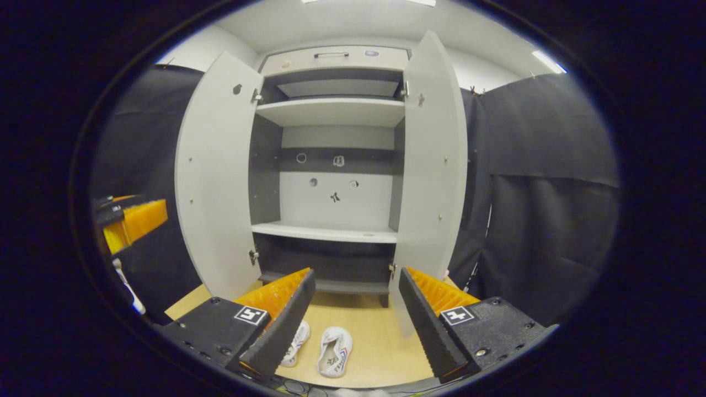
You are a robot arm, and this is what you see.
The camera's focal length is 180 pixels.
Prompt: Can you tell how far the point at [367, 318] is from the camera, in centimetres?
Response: 47.3 centimetres

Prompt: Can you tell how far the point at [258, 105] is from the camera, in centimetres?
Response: 44.5 centimetres

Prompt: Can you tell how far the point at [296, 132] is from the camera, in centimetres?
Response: 70.5 centimetres

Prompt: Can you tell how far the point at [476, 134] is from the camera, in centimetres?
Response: 87.5 centimetres

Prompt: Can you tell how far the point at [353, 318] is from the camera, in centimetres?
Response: 47.1 centimetres

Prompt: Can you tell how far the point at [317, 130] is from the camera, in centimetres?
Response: 70.5 centimetres

